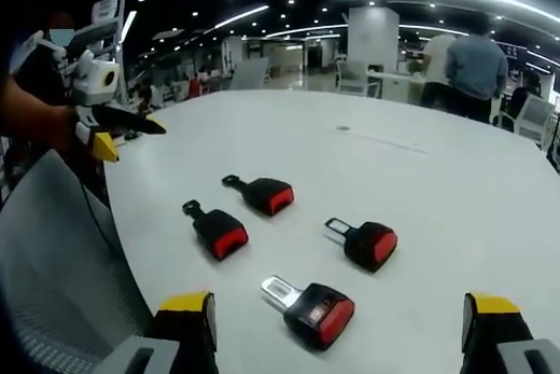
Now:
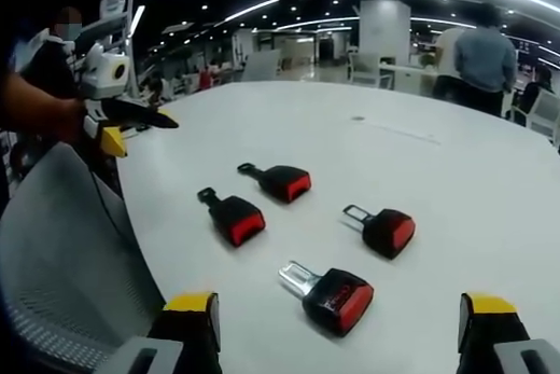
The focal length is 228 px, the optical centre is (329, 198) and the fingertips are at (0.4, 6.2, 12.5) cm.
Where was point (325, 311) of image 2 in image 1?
[305, 326]
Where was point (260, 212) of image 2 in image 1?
[242, 226]
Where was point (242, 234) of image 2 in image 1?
[225, 248]
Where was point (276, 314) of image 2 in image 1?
[259, 327]
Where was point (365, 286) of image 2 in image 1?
[346, 300]
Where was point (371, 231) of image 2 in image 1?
[352, 244]
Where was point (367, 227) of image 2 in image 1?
[349, 241]
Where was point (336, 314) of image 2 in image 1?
[317, 329]
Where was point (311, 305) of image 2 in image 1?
[293, 319]
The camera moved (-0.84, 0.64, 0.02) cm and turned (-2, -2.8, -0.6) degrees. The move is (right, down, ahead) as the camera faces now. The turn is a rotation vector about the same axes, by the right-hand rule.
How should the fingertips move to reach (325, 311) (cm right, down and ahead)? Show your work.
Match in image 1: (305, 326)
Lens distortion: too large to triangulate
Depth by eye: about 16.6 cm
Right of the camera: about -0.4 cm
Down from the camera: about 9.0 cm
Offset = (right, down, depth) - fingertips = (-0.4, 9.0, 16.6) - (0.4, 6.2, 12.5) = (-0.8, 2.8, 4.1) cm
Would the fingertips close on that exact spot? no
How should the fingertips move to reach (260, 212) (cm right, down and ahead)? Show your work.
Match in image 1: (242, 226)
Lens distortion: small
Without the rotation = (242, 226) rotated by (2, 2.8, 0.6) degrees = (255, 217)
Disparity in x = 255 - 260 = -5 px, too small to triangulate
Depth by eye: about 26.7 cm
Right of the camera: about -8.4 cm
Down from the camera: about 1.7 cm
Offset = (right, down, depth) - fingertips = (-8.4, 1.7, 26.7) - (0.4, 6.2, 12.5) = (-8.8, -4.5, 14.2) cm
Would the fingertips close on that exact spot? no
